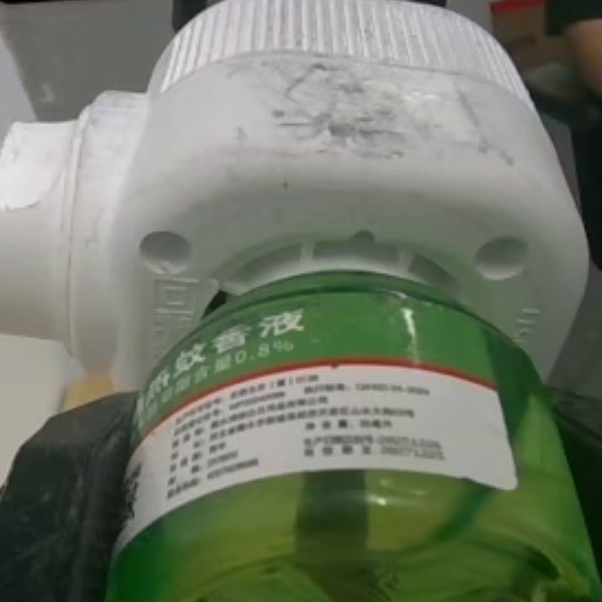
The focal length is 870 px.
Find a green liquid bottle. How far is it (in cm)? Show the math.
Position in the image: (353, 570)
Edge pixels: (126, 514), (581, 514)
Span in pixels = 581 - 126 = 455 px
Real span ≈ 3.6 cm
Depth = focal length × real span / span in pixels = 870 × 3.6 / 455 = 6.9 cm
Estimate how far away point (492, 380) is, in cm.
7.2
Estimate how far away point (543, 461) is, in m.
0.069
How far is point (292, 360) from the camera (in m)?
0.070
